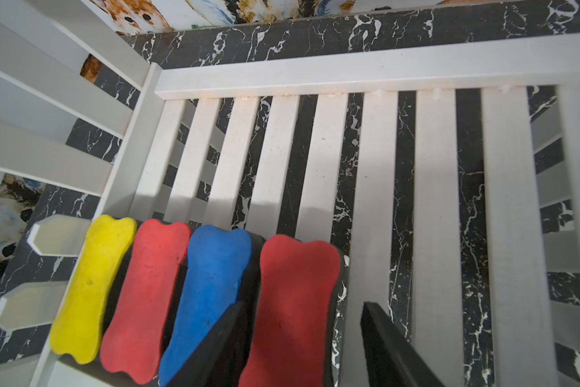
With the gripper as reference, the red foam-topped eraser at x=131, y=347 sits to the left.
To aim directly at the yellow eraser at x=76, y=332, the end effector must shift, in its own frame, down.
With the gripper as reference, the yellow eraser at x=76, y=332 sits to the left.
